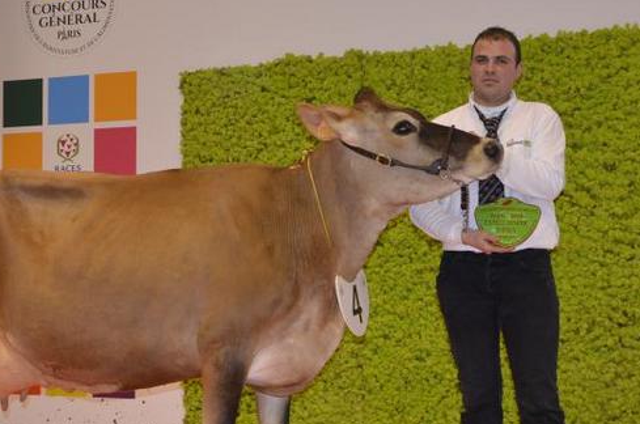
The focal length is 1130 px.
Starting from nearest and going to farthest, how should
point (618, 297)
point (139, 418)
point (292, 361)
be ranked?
point (292, 361) < point (618, 297) < point (139, 418)

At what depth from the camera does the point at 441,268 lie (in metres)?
4.53

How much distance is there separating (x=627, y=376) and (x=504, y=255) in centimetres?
228

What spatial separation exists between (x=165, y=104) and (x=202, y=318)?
129 inches

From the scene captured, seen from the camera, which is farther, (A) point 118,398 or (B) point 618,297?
(A) point 118,398

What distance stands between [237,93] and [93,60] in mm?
1209

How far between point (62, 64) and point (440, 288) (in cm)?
428

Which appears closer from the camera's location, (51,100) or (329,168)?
(329,168)

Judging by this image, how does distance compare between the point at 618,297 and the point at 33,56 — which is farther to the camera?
the point at 33,56

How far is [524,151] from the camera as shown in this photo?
14.0 ft

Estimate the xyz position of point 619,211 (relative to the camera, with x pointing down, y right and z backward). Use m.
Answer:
(0.00, 1.64, -6.21)

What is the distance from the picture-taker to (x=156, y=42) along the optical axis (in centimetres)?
755

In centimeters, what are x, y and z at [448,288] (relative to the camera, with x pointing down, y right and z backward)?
(30, 50, -444)

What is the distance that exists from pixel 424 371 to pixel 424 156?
250cm

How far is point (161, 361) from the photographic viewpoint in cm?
459

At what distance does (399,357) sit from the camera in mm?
6654

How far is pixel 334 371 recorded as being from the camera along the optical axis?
6797mm

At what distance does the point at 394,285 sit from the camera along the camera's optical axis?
6.67 meters

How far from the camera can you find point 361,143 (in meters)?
4.50

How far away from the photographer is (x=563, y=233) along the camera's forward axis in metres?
6.33

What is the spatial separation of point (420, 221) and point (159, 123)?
131 inches

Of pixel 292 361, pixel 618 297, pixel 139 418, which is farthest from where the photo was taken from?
pixel 139 418

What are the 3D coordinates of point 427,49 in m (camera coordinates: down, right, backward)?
(-0.96, 0.63, -6.70)
